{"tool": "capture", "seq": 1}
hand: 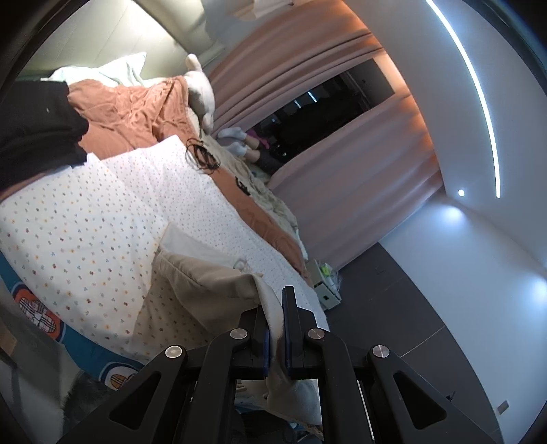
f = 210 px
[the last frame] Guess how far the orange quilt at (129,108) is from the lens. around 61.4 centimeters
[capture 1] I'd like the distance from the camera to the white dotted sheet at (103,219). around 32.0 centimeters
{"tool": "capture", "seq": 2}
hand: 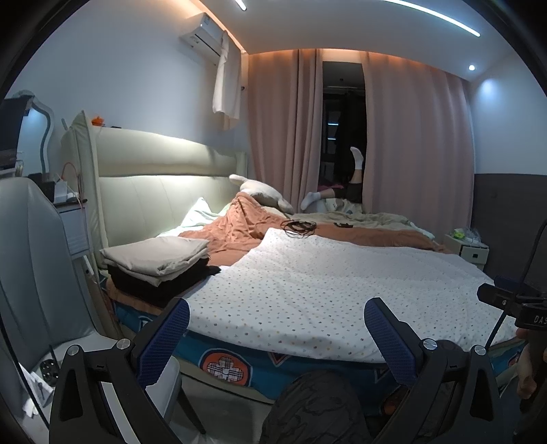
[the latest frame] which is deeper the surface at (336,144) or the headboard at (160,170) the surface at (336,144)
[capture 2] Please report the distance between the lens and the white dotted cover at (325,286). around 66.7 centimeters
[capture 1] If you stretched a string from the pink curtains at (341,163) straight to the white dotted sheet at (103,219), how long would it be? around 189.9 centimeters
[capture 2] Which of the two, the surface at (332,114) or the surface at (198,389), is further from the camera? the surface at (332,114)
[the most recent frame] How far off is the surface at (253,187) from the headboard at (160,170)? around 65.1 centimeters
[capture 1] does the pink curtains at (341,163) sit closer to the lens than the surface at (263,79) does no
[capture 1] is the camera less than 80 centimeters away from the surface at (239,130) no
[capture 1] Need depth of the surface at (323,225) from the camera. around 208.5 centimeters
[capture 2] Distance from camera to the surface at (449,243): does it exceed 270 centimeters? no
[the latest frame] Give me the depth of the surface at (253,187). around 143.9 centimeters
